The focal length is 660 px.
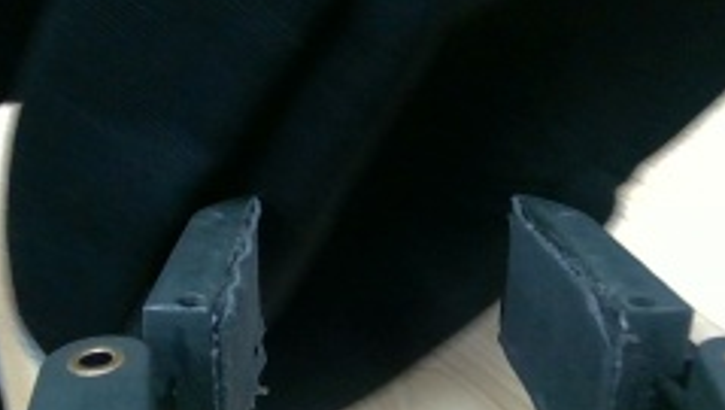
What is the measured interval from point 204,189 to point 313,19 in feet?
0.12

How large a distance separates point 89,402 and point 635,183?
245mm

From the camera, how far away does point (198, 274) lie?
0.07 metres

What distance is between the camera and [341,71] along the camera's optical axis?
10.7 cm

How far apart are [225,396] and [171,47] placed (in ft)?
0.20

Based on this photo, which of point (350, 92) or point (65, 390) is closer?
point (65, 390)

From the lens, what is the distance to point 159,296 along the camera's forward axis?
0.07m

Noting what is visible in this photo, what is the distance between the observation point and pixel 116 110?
0.11 m

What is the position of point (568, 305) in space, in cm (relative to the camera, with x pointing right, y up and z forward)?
(2.6, -1.3, 8.5)

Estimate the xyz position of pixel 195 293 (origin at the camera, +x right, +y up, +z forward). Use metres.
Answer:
(-0.018, -0.010, 0.071)

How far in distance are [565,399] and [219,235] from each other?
0.05m

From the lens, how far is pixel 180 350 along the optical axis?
6.8cm

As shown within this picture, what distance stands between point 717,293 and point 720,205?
0.142ft

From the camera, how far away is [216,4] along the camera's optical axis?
0.10 m

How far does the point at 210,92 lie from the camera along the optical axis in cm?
10.9

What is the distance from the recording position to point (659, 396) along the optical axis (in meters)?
0.07

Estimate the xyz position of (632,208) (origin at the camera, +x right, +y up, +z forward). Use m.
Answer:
(0.102, -0.001, 0.256)

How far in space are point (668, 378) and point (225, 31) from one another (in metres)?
0.08

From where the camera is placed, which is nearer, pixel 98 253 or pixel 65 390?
pixel 65 390

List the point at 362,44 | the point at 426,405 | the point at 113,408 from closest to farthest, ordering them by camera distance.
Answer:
the point at 113,408 → the point at 362,44 → the point at 426,405

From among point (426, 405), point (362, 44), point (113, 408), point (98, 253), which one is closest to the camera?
point (113, 408)

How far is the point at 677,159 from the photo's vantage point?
0.889 feet
